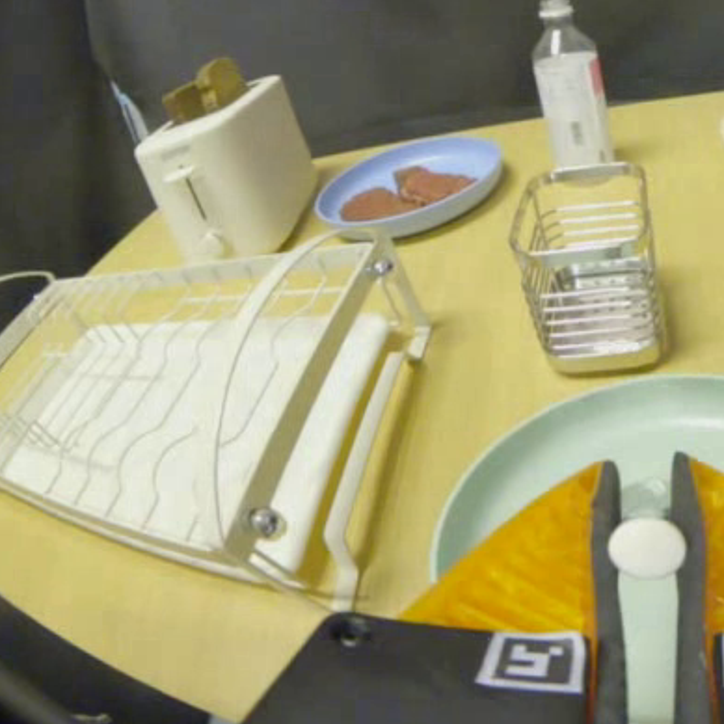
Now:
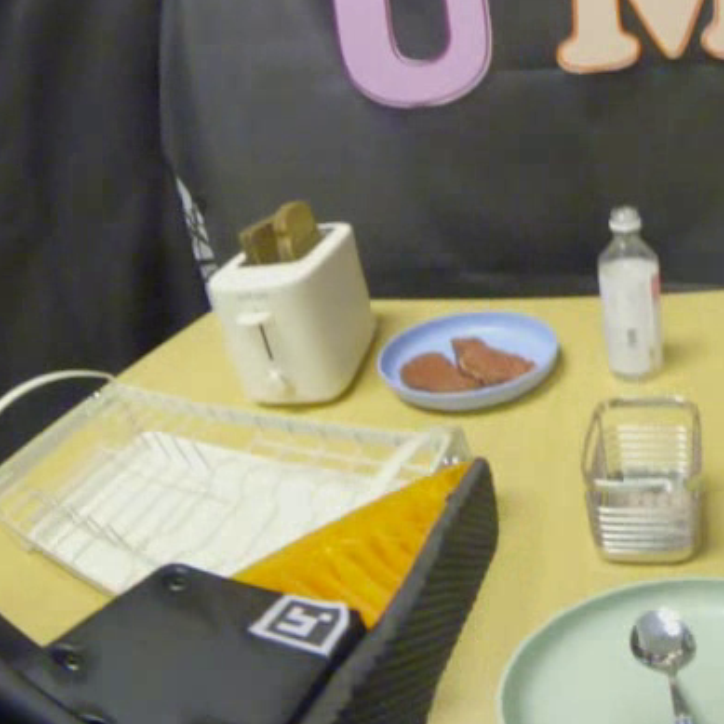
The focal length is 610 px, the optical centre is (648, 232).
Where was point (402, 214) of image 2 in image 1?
[338, 71]
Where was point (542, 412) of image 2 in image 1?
[488, 228]
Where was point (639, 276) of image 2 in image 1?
[576, 64]
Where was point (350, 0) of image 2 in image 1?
out of view
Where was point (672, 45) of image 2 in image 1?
out of view
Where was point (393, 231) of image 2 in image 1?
[330, 89]
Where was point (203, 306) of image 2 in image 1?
[147, 197]
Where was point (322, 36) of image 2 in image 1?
out of view
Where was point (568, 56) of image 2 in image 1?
out of view
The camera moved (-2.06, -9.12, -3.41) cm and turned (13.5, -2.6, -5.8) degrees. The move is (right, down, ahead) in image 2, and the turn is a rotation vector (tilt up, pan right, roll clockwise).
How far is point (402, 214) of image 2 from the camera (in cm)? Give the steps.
In image 1: (338, 71)
Lens distortion: too large to triangulate
Depth ≈ 90.3 cm
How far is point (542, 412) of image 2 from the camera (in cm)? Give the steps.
In image 1: (488, 228)
Lens distortion: too large to triangulate
Depth ≈ 56.5 cm
